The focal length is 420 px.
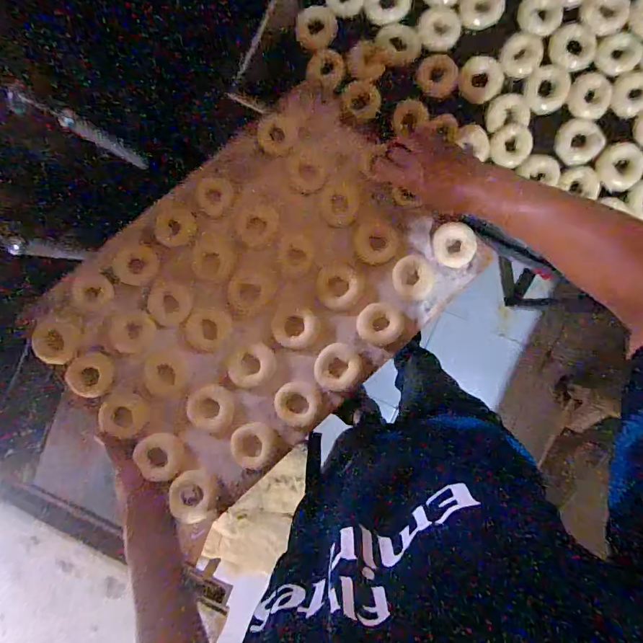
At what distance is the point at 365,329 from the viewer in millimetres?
610

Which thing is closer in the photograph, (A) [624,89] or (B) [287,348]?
(B) [287,348]

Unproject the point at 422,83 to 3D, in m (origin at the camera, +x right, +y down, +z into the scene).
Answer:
(0.175, -0.414, 0.726)

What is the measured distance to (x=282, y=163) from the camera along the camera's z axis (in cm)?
65.9

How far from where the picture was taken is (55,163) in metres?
0.60

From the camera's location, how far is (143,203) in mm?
672

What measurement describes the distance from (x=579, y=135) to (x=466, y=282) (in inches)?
13.79

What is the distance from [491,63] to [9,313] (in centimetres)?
85.1

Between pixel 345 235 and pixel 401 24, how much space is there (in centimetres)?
39.7

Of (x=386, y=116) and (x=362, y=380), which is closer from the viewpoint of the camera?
(x=362, y=380)

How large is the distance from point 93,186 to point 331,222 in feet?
1.21

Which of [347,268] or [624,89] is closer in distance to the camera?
[347,268]

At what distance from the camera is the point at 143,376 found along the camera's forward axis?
0.61 metres

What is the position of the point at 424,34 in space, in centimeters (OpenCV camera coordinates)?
(18.1, -50.2, 72.8)

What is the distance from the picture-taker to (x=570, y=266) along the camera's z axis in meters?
0.46

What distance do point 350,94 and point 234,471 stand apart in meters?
0.65

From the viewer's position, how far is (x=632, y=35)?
2.236 ft

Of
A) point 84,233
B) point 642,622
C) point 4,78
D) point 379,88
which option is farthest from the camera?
point 379,88

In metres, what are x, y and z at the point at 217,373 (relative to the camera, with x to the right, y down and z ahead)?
(-0.153, 0.076, 0.612)

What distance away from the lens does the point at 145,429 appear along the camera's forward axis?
0.59 meters

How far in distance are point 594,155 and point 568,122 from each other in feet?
0.23

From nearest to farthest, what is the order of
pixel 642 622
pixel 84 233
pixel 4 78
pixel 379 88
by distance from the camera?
1. pixel 642 622
2. pixel 4 78
3. pixel 84 233
4. pixel 379 88

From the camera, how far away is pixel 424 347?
0.61 m
